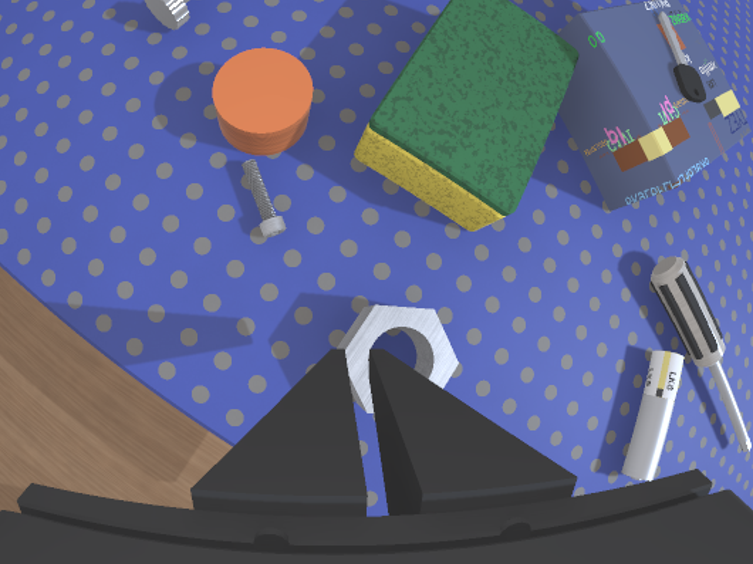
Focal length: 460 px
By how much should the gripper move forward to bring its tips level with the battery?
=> Around 2.3cm.
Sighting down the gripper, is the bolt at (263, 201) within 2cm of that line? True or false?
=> False.
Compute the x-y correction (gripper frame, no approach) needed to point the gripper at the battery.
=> Right: 15.0cm, down: 4.7cm.
